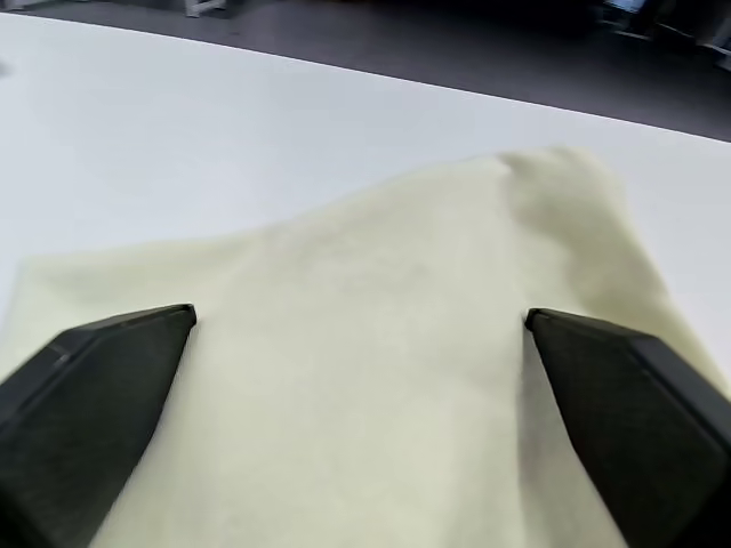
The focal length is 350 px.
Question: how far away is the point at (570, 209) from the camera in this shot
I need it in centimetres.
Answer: 12.5 cm

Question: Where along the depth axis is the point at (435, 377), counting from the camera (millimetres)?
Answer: 84 mm

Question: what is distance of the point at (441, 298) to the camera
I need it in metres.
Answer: 0.095 m

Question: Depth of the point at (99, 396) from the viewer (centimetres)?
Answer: 6.3 cm

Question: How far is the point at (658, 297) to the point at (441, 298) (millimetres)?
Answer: 72 mm

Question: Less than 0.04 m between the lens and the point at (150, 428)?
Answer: nope

